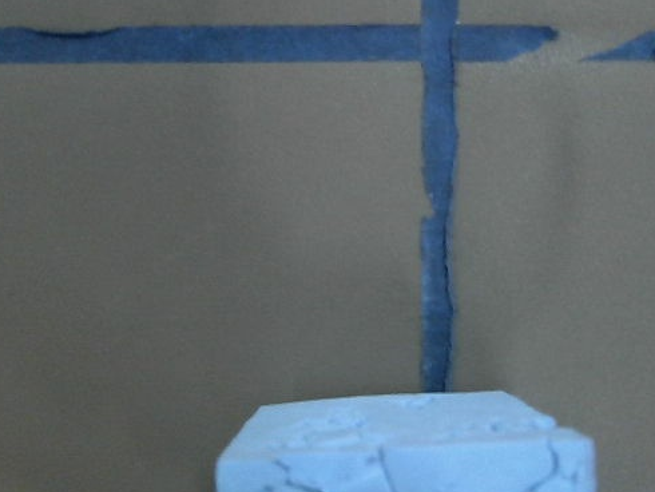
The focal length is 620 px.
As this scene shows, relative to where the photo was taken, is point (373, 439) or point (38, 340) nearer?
point (373, 439)

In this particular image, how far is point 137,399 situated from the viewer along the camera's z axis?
0.548ft

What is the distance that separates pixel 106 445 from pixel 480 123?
0.132 meters

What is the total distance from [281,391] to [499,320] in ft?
0.201

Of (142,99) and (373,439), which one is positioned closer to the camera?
(373,439)

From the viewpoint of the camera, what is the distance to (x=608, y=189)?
165mm

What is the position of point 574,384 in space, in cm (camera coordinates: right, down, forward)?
(6.6, 3.7, 16.3)

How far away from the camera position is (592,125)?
6.53 inches

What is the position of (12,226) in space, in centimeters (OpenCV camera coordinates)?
(-8.4, -0.5, 17.0)

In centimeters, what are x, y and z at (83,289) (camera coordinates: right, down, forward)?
(-6.5, 1.2, 16.9)

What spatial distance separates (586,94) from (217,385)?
0.414 feet

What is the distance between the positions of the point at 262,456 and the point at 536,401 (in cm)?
8.4

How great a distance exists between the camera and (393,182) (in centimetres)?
16.7

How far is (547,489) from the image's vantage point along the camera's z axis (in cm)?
11.0

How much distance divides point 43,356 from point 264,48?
0.101 meters

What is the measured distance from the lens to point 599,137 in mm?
166

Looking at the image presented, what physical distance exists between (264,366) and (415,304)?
1.72 inches

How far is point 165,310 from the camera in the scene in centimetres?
16.8

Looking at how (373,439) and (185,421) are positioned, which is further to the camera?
(185,421)

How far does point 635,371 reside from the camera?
0.535ft

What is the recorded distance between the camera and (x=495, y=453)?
11.1 cm
